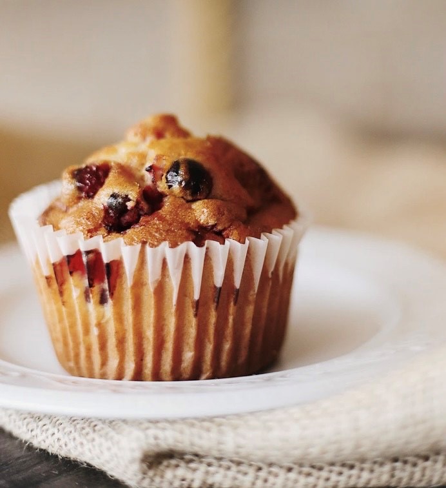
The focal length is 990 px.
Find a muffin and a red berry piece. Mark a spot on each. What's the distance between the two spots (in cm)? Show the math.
Muffin: pixel (162, 257), depth: about 22.6 cm
Red berry piece: pixel (91, 178), depth: about 23.9 cm
Difference across the image: about 2.6 cm
Depth difference = 23.9 - 22.6 = 1.3 cm
Total distance = sqrt(difference across the image^2 + depth difference^2) = sqrt(2.6^2 + 1.3^2) = 2.9 cm
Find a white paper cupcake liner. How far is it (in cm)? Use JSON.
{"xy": [159, 284], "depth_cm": 23.0}
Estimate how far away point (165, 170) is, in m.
0.236
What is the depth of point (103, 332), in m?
0.236
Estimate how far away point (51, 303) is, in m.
0.244
